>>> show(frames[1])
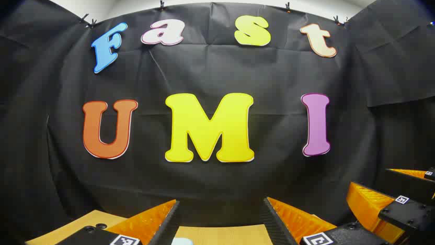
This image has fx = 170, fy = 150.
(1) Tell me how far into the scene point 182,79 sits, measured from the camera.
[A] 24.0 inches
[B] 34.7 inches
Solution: [A] 24.0 inches
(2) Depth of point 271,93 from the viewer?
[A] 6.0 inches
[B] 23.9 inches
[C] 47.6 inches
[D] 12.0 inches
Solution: [B] 23.9 inches
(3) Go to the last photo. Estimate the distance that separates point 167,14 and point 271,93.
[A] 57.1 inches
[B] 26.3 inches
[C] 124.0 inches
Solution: [B] 26.3 inches
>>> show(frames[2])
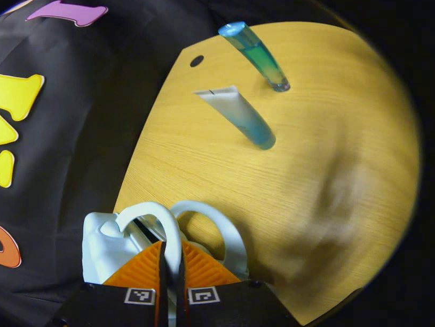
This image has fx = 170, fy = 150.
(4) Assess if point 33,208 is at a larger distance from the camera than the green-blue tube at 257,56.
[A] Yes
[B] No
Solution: [A] Yes
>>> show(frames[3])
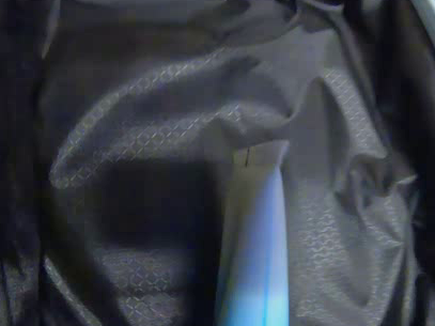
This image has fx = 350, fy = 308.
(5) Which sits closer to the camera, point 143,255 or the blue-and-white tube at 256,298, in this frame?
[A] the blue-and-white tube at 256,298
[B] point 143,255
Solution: [A] the blue-and-white tube at 256,298
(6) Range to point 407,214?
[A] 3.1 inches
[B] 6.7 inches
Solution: [B] 6.7 inches
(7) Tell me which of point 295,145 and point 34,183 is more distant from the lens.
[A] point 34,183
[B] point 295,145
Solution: [B] point 295,145
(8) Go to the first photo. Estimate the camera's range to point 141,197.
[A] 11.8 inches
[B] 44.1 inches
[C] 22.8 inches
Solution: [C] 22.8 inches
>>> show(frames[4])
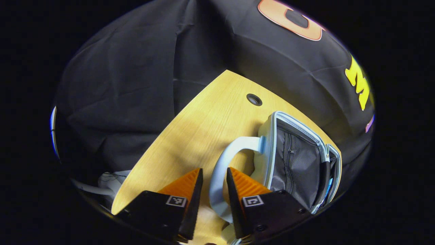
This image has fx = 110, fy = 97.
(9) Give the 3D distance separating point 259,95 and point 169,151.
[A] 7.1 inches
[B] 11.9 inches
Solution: [B] 11.9 inches
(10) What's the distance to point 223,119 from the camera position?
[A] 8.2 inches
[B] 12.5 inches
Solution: [A] 8.2 inches
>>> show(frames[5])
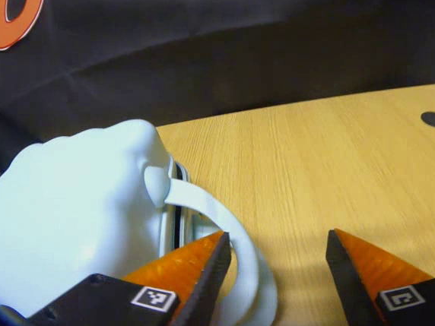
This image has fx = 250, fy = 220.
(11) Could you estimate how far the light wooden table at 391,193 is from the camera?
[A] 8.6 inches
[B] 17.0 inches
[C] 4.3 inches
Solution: [A] 8.6 inches
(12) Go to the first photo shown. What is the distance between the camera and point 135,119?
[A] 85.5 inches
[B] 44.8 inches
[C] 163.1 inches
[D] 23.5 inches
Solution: [D] 23.5 inches
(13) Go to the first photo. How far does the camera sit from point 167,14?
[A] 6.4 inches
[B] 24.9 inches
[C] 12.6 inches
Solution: [B] 24.9 inches
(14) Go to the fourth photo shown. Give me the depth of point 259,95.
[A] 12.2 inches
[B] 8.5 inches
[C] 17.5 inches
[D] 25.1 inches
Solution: [A] 12.2 inches
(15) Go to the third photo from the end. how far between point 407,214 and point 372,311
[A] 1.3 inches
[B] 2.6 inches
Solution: [B] 2.6 inches
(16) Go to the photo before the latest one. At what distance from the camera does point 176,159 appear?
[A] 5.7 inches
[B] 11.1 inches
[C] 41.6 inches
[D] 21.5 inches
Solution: [A] 5.7 inches
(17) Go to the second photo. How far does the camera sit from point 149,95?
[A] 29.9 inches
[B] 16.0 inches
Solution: [B] 16.0 inches
